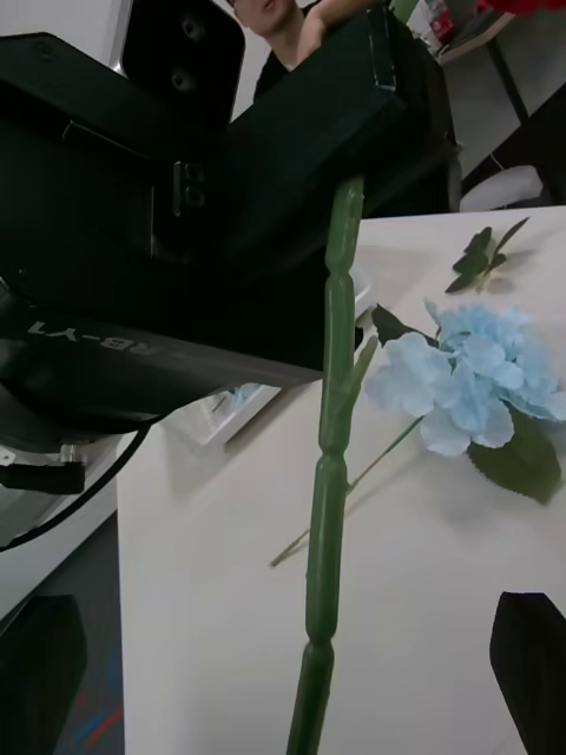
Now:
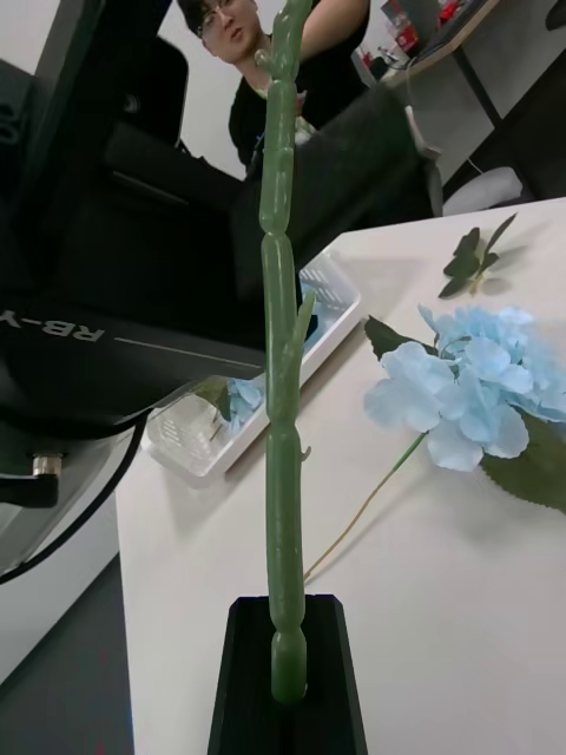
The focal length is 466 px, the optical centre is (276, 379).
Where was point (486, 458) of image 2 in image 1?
[472, 446]
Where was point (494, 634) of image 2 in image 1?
[463, 603]
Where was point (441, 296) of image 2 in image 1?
[448, 292]
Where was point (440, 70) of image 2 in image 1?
[472, 60]
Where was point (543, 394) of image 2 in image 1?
[531, 392]
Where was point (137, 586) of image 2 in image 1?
[133, 543]
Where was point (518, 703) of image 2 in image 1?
[477, 662]
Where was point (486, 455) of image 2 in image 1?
[473, 444]
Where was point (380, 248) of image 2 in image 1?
[393, 238]
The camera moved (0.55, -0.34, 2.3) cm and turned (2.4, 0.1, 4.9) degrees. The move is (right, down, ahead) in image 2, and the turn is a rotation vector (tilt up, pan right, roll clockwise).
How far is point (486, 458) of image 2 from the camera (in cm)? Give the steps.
Same point in image 1: (472, 446)
Lens distortion: small
Corrected for the turn = (472, 446) rotated by (-2.4, -0.1, -4.9) degrees = (478, 449)
Shift in y = 449 - 458 = -9 px, too small to triangulate
Estimated depth ≈ 35.9 cm
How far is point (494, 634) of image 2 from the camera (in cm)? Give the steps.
Same point in image 1: (463, 603)
Lens distortion: small
Corrected for the turn = (463, 603) rotated by (-2.4, -0.1, -4.9) degrees = (486, 610)
Shift in y = 610 - 634 = -24 px
Pixels from centre = 610 - 379 = 231 px
Depth = (focal length · move down - pixels from centre · move ahead) / shift = (466 · (-0.34) - 231 · 2.3) / (-24) = (-158.44 - 531.3) / (-24) = -689.74 / (-24) = 28.7 cm
